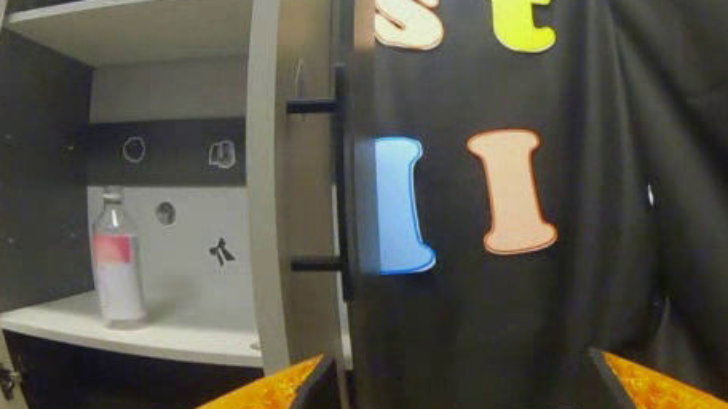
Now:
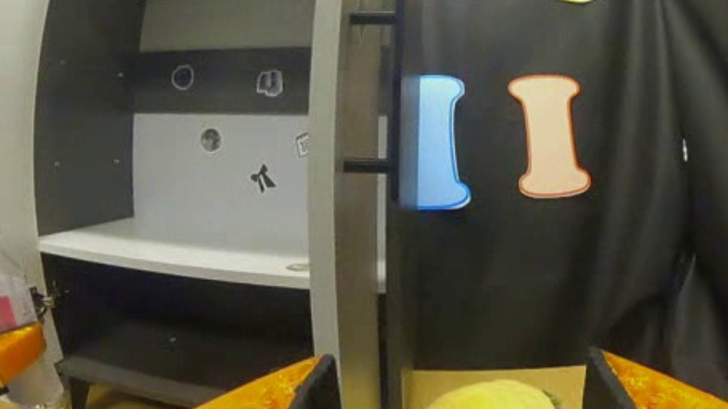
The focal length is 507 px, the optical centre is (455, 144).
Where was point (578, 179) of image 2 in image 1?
[544, 233]
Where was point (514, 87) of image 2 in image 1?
[473, 143]
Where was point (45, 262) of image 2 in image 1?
[8, 339]
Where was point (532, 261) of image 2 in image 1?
[503, 319]
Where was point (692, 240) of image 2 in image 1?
[664, 284]
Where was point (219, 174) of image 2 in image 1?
[177, 249]
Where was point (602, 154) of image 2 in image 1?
[567, 206]
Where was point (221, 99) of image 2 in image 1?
[174, 172]
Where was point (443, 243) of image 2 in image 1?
[409, 307]
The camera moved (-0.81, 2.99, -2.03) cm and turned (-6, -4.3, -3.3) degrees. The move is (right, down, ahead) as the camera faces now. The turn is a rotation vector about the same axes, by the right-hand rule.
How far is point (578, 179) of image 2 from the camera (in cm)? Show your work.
Same point in image 1: (544, 233)
Lens distortion: too large to triangulate
Estimated depth ≈ 110.2 cm
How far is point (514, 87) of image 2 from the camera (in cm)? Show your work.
Same point in image 1: (473, 143)
Lens distortion: too large to triangulate
Estimated depth ≈ 111.5 cm
